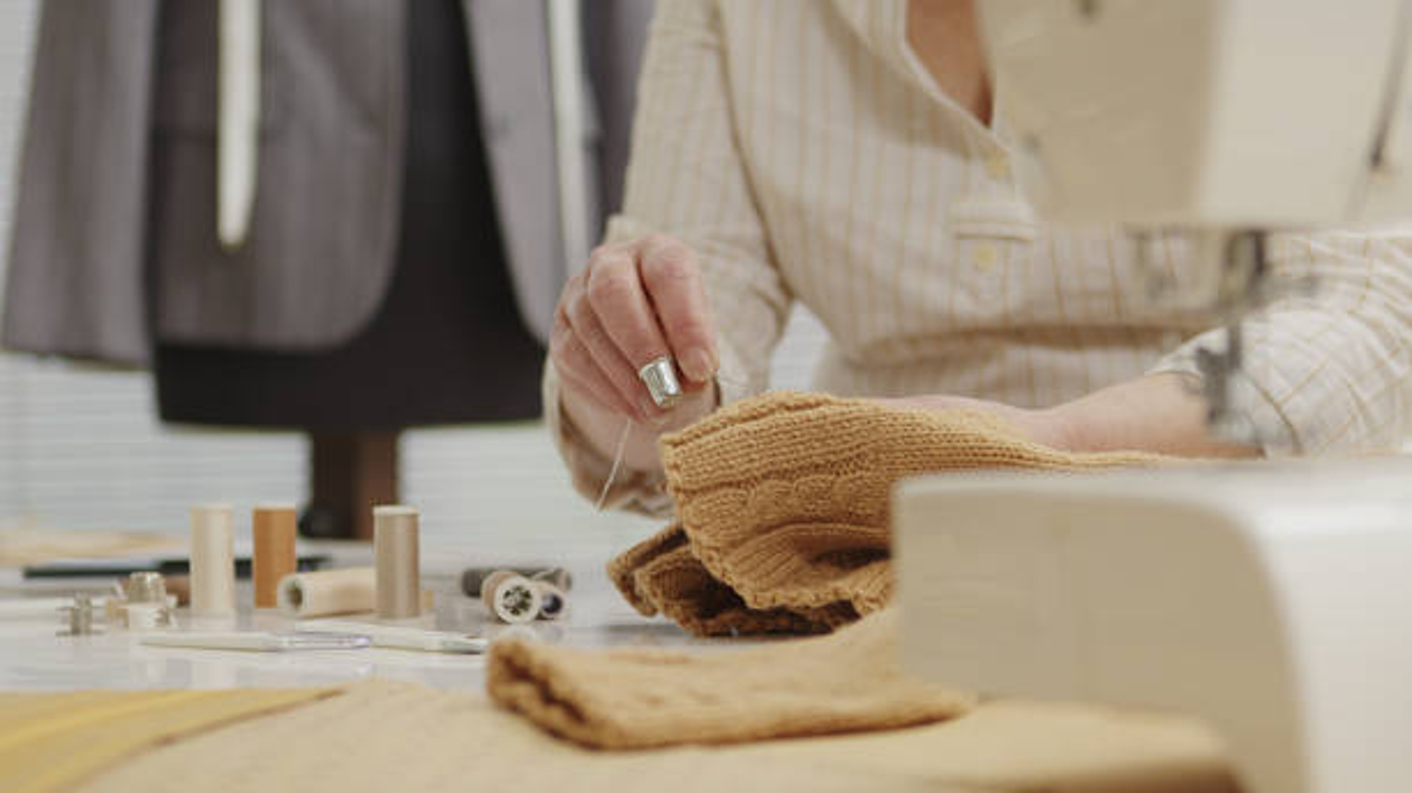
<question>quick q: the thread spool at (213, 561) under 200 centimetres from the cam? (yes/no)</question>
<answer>Yes.</answer>
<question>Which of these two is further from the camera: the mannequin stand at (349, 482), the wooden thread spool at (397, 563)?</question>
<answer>The mannequin stand.</answer>
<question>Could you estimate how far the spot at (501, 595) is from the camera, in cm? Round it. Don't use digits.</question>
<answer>One hundred centimetres.</answer>
